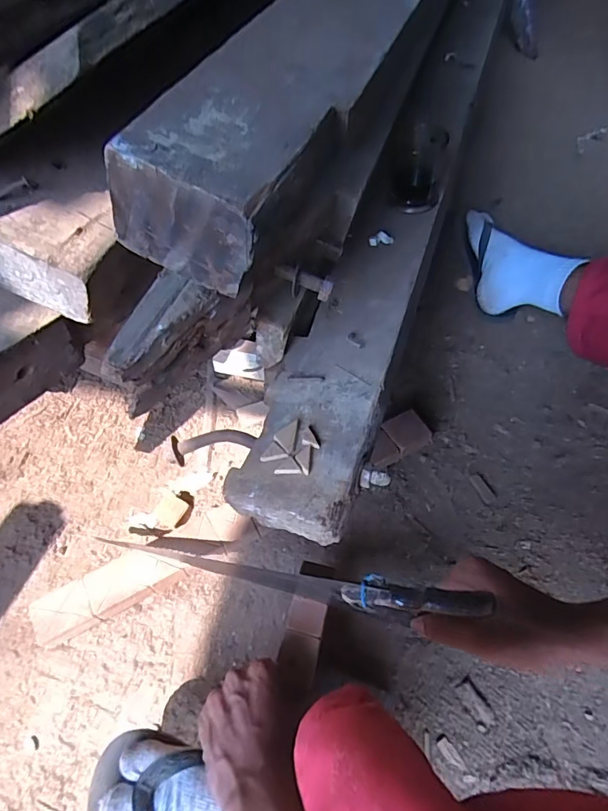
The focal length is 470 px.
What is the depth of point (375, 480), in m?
0.449
